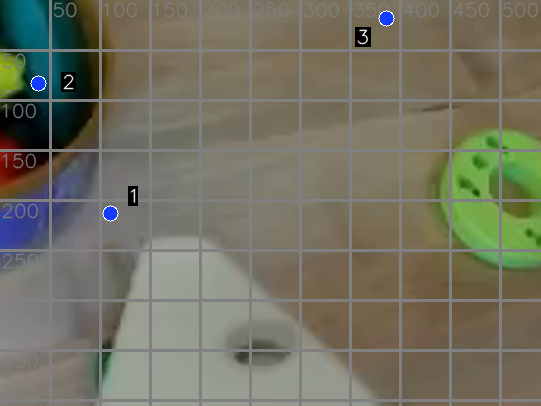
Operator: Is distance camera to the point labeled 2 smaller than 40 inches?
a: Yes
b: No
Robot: a
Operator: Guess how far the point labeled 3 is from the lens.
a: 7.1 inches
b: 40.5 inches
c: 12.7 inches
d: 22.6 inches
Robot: d
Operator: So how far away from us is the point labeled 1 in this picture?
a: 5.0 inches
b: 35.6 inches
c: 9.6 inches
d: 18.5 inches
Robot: d
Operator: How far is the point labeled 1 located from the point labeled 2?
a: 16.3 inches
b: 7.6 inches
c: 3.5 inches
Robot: c
